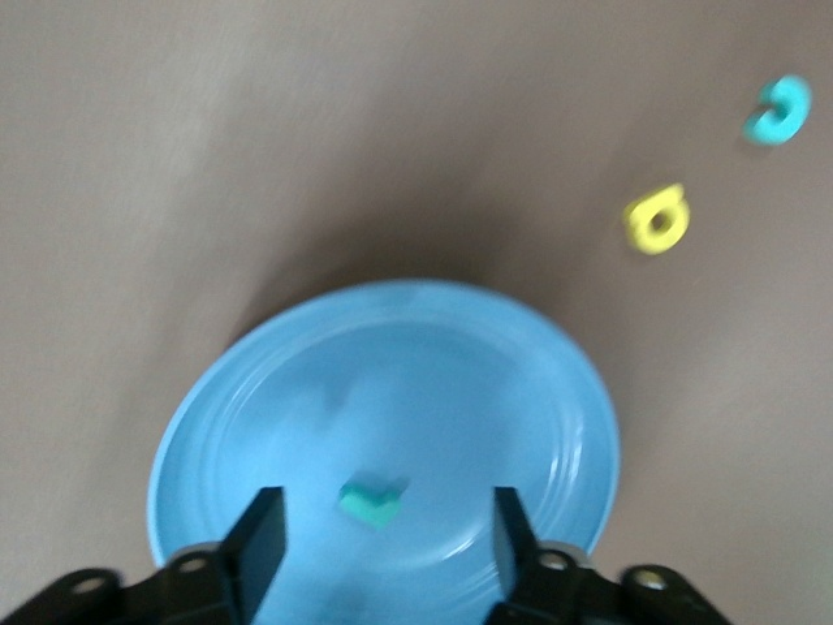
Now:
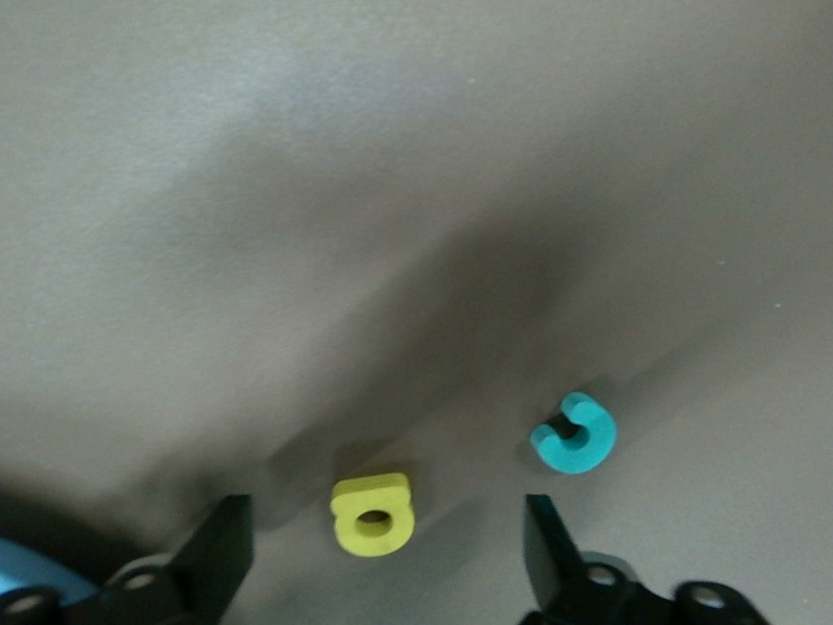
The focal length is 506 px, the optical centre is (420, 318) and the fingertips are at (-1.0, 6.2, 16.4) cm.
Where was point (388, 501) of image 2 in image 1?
[667, 203]
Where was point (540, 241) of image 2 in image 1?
out of view
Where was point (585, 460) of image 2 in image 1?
[787, 129]
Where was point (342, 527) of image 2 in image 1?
[640, 234]
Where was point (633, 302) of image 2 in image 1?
out of view
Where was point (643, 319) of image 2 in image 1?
out of view
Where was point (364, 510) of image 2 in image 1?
[653, 214]
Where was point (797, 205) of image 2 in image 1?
out of view
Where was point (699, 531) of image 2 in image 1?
out of view
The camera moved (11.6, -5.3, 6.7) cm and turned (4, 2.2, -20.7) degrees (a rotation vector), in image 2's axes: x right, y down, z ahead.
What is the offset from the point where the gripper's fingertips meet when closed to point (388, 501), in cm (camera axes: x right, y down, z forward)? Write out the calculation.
In image 1: (667, 203)
Lens distortion: small
With the camera's turn undone = (667, 203) rotated by (-4, -2.2, 20.7) degrees = (660, 329)
Shift in x = 660 - 388 = 272 px
Pixels from centre = 660 - 420 = 240 px
Depth = (focal length * move right - pixels from centre * move ahead) / shift = (506 * 11.6 - 240 * 6.7) / 272 = (5869.6 - 1608) / 272 = 4261.6 / 272 = 15.7 cm
Right of the camera = (x - centre x) * depth / focal length = (388 - 420) * 15.7 / 506 = -1.0 cm
Down from the camera = (y - centre y) * depth / focal length = (501 - 318) * 15.7 / 506 = 5.7 cm
Offset = (right, down, depth) - fingertips = (-1.0, 5.7, 15.7) - (-1.0, 6.2, 16.4) = (0.0, -0.5, -0.7) cm
Between the fingers? yes
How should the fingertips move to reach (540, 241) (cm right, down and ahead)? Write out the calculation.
In image 1: out of view, so can't triangulate
Estimated depth: about 14.5 cm
Right of the camera = (x - centre x) * depth / focal length = (540 - 420) * 14.5 / 506 = 3.4 cm
Down from the camera = (y - centre y) * depth / focal length = (241 - 318) * 14.5 / 506 = -2.2 cm
Offset = (right, down, depth) - fingertips = (3.4, -2.2, 14.5) - (-1.0, 6.2, 16.4) = (4.4, -8.4, -1.9) cm
Between the fingers? no
